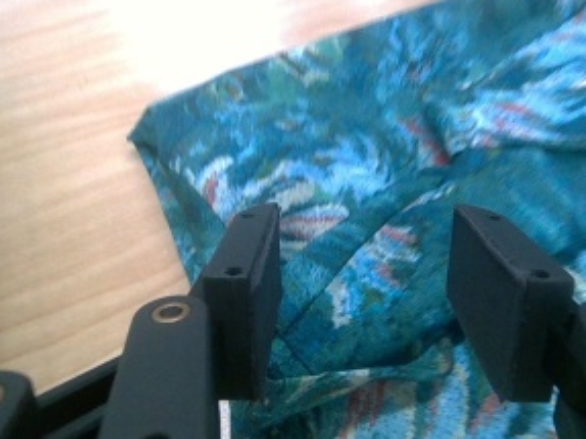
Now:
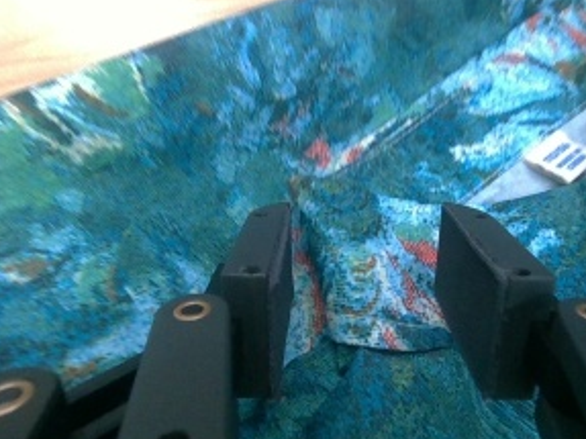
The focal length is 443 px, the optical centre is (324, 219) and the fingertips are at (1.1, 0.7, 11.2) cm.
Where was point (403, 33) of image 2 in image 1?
[487, 25]
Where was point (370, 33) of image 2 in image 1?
[466, 25]
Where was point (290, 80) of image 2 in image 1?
[418, 50]
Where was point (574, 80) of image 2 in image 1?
out of view
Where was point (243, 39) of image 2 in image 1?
[393, 26]
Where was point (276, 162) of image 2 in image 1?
[410, 95]
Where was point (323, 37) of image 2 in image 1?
[438, 26]
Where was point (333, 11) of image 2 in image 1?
[444, 12]
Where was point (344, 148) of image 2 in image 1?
[449, 90]
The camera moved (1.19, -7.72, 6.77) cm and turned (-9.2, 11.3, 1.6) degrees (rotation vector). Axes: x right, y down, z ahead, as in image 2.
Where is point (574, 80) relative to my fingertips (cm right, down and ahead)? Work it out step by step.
In image 1: out of view, so can't triangulate
Depth ≈ 14.3 cm
Right of the camera = (x - centre x) · depth / focal length = (574 - 324) · 14.3 / 443 = 8.1 cm
Down from the camera = (y - centre y) · depth / focal length = (80 - 219) · 14.3 / 443 = -4.5 cm
From the fingertips = (right, down, depth) - fingertips = (8.1, -4.5, 14.3) - (1.1, 0.7, 11.2) = (7.0, -5.2, 3.1) cm
If I closed now, would that point be between the fingertips? no
